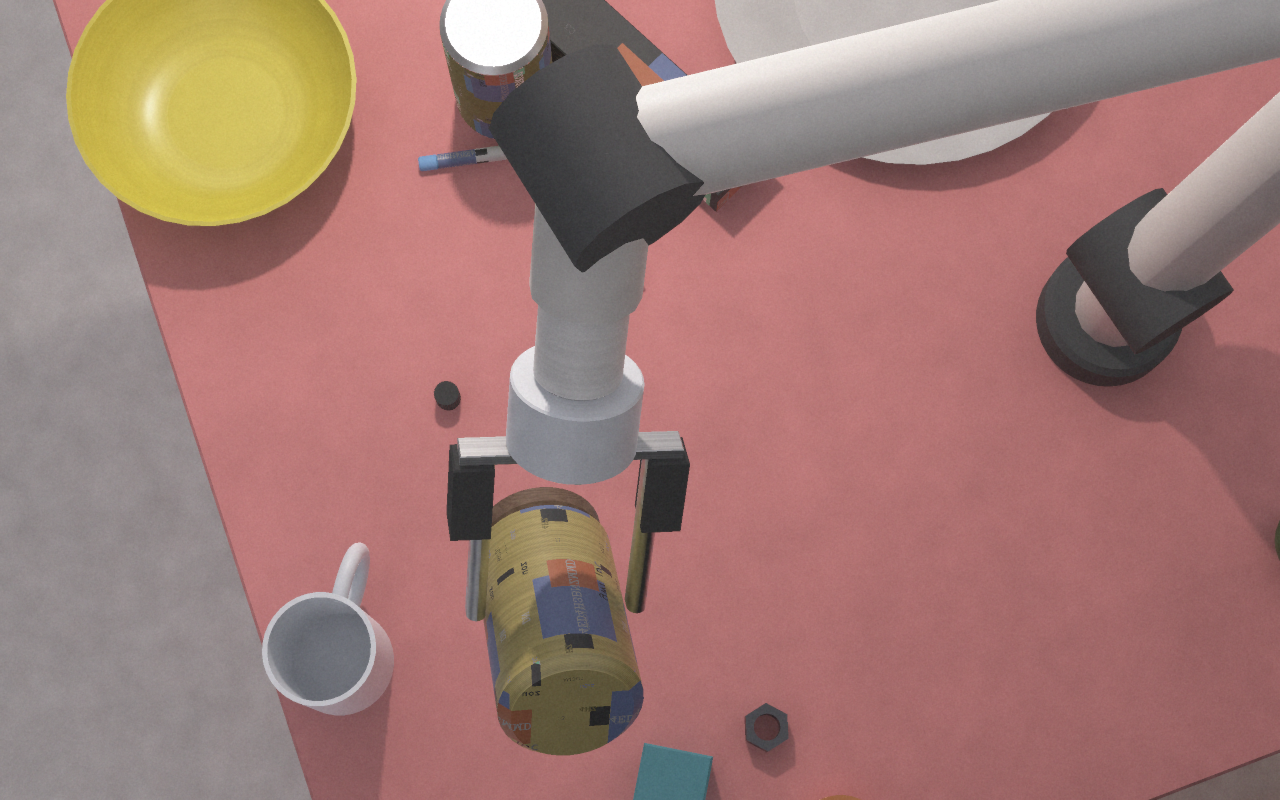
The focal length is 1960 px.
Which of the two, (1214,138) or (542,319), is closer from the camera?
(542,319)

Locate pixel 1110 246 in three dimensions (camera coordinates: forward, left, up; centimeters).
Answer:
(113.6, -27.2, 8.9)

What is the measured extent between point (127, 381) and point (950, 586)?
1219 millimetres

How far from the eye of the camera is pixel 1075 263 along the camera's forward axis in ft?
3.82

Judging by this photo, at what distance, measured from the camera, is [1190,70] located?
2.732 ft

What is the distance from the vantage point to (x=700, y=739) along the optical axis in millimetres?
1214

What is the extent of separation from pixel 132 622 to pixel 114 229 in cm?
44.5

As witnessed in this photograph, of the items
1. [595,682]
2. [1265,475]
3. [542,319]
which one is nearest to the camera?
[542,319]

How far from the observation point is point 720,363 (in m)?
1.27

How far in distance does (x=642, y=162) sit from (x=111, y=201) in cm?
152.8

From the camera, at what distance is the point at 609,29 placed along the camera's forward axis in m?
1.28

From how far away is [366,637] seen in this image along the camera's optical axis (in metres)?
1.22

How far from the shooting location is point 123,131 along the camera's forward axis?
50.46 inches

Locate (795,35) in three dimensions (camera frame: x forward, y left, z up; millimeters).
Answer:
(1309, -104, 243)

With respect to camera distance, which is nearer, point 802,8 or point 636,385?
point 636,385

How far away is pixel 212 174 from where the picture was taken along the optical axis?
128.7 cm

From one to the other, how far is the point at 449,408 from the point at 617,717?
33.1 cm
